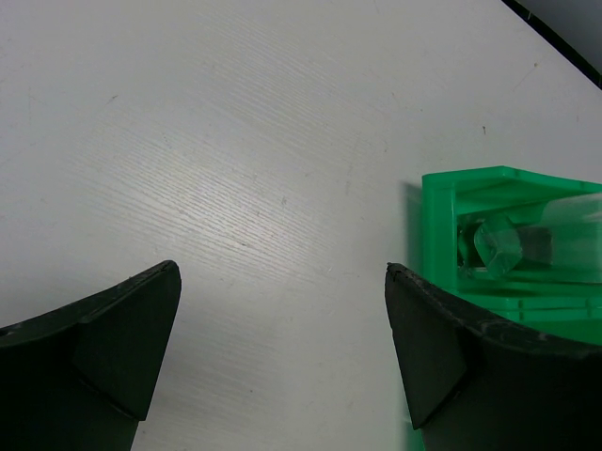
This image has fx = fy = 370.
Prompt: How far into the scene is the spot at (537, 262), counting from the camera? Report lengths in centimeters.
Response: 35.1 centimeters

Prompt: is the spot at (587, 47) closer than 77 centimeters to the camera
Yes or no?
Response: yes

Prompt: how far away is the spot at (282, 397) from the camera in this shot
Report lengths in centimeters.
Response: 30.7 centimeters

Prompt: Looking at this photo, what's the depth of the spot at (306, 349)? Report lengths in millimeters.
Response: 318 millimeters

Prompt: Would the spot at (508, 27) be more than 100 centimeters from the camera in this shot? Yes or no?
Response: no

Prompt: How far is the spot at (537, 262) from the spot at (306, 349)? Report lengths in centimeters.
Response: 23.7 centimeters

